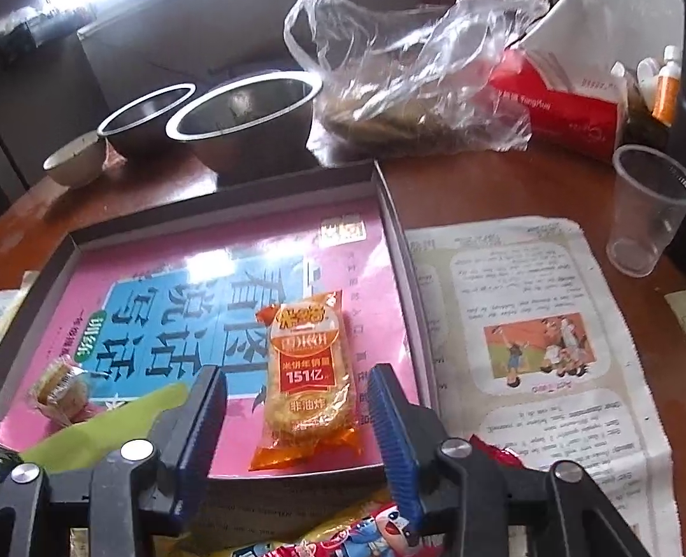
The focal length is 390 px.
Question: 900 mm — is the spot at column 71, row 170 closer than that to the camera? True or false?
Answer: True.

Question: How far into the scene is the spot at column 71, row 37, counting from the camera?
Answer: 903 mm.

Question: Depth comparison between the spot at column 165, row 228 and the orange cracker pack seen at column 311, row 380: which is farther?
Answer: The spot at column 165, row 228.

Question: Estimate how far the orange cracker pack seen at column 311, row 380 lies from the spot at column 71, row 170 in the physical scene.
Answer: 512 mm.

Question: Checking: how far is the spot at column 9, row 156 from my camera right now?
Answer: 712 mm.

